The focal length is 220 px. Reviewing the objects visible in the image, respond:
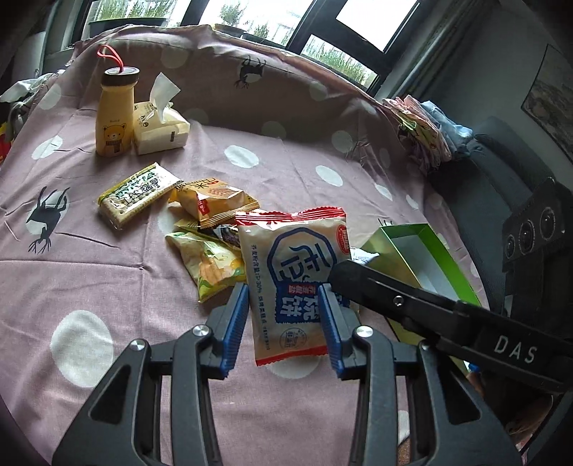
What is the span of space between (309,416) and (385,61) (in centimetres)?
171.1

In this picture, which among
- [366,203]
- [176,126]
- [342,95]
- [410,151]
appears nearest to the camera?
[176,126]

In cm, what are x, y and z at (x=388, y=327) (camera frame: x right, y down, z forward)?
(13.7, 12.6, 25.6)

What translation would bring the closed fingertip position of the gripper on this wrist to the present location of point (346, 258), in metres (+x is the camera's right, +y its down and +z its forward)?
(0.037, -0.020, 0.003)

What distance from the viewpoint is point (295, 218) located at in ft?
0.45

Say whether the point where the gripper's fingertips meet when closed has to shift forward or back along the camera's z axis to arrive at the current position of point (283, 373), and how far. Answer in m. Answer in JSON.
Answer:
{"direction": "forward", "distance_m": 0.042}

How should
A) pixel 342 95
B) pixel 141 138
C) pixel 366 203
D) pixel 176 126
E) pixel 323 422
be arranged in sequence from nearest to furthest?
1. pixel 323 422
2. pixel 141 138
3. pixel 176 126
4. pixel 366 203
5. pixel 342 95

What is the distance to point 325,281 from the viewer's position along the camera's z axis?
0.13 metres

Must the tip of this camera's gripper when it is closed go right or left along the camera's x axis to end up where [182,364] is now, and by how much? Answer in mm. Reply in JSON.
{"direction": "left", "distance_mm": 34}

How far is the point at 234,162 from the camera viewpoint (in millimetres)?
358

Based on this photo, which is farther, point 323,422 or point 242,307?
point 323,422

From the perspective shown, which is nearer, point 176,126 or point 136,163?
point 136,163

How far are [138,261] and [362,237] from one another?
1.117 feet

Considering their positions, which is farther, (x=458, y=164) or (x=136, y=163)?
(x=458, y=164)

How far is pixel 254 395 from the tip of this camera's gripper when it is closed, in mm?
108

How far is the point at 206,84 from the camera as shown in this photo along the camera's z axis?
0.40m

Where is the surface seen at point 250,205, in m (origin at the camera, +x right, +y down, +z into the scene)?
(-0.044, -0.034, 0.254)

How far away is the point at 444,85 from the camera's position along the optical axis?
919mm

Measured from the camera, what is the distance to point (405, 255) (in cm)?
39.9

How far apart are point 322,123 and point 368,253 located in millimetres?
451

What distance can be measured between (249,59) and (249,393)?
62.8cm

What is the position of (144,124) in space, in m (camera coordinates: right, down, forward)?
(-0.216, -0.166, 0.250)

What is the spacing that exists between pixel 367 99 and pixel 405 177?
1.058ft

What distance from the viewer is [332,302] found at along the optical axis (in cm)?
9.8

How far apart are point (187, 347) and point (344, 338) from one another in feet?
0.19

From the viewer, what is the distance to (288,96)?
0.49m

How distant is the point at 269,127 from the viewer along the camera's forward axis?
0.52m
